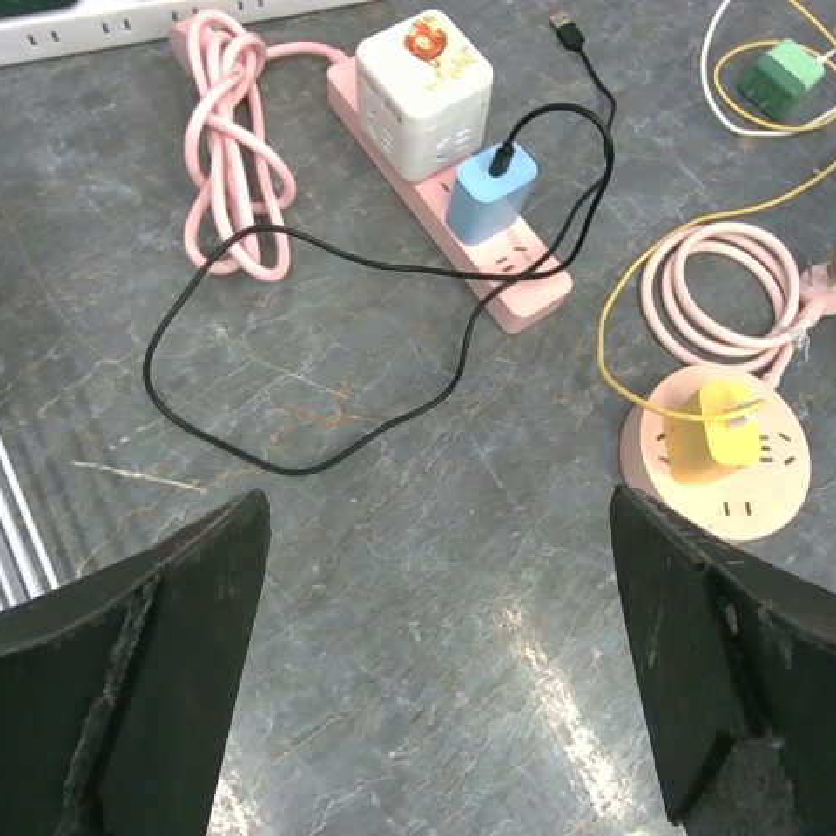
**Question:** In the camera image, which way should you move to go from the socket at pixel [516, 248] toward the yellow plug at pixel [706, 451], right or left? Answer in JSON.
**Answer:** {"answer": "right"}

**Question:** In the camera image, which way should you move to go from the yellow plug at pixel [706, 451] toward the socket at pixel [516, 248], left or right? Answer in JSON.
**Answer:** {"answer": "left"}

